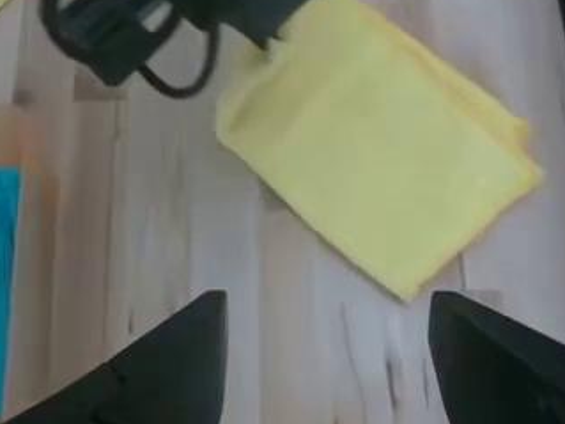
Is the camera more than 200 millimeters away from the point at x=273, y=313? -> Yes
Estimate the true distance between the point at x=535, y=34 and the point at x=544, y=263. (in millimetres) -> About 171 millimeters
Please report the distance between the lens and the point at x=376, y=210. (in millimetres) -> About 382 millimeters
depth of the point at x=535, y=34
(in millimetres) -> About 420 millimeters
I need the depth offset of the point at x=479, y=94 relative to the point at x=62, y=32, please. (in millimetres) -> About 125 millimeters
